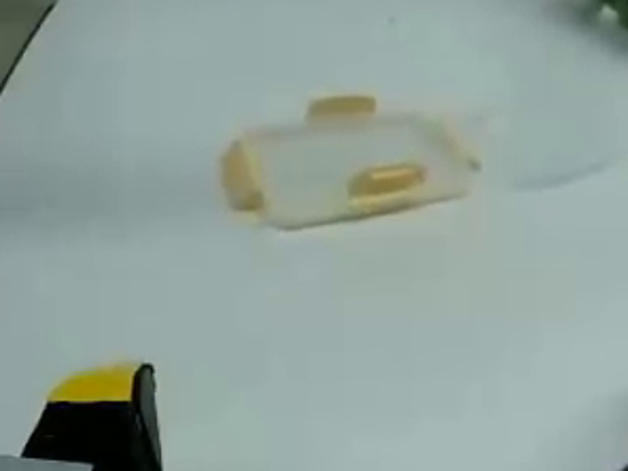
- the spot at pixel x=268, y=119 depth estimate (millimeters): 385
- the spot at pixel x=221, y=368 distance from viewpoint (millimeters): 237
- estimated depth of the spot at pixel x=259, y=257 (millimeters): 290
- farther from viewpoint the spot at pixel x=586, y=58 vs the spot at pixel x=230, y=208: spot at pixel x=586, y=58
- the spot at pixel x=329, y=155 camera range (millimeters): 350
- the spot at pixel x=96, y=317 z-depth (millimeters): 247
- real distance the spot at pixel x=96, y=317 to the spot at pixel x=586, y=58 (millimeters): 754
